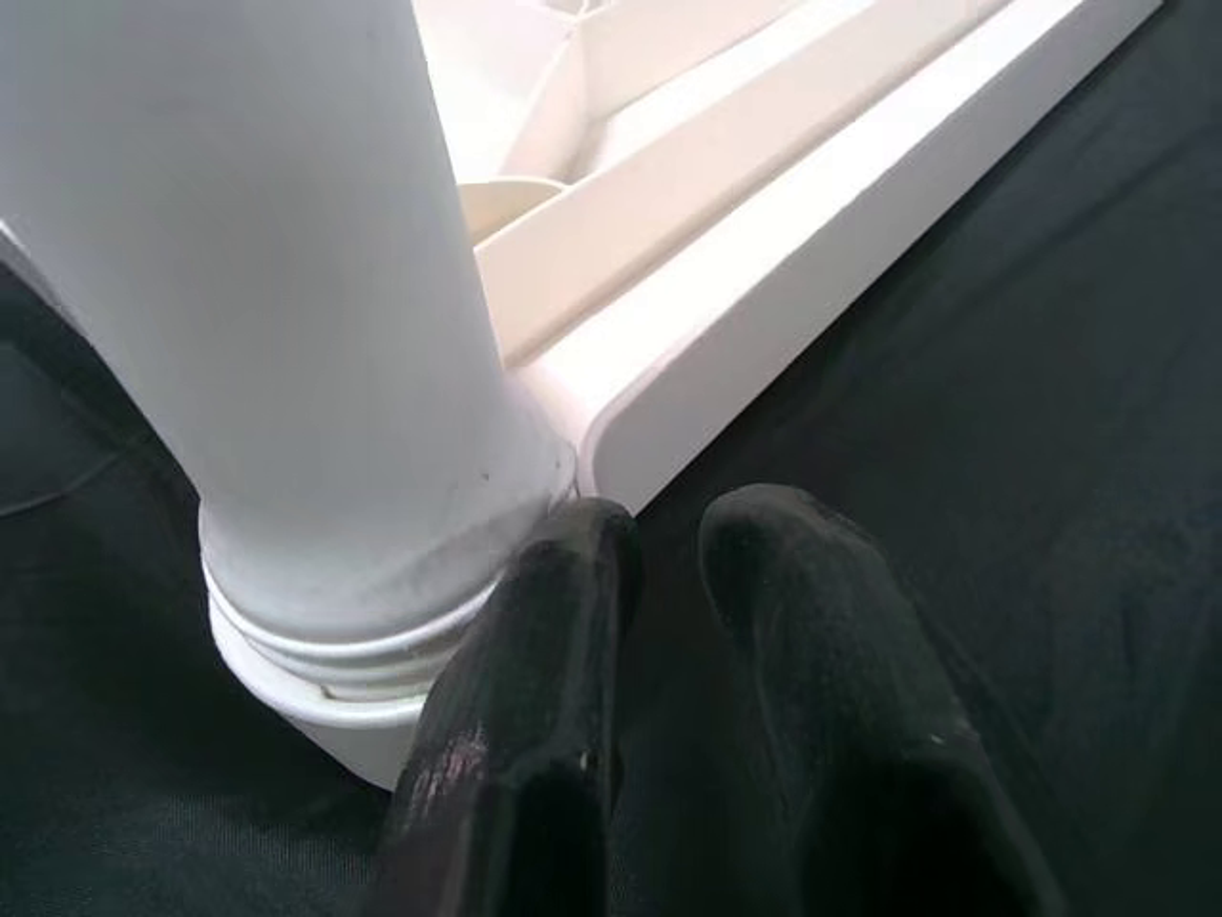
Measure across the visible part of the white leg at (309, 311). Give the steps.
Physical size ≈ 3.5 cm
Edge pixels: (120, 378), (471, 254)
Size in pixels = √((471 − 120)² + (378 − 254)²) = 372 px
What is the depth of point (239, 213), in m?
0.06
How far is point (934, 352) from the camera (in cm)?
18.4
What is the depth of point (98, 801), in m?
0.12
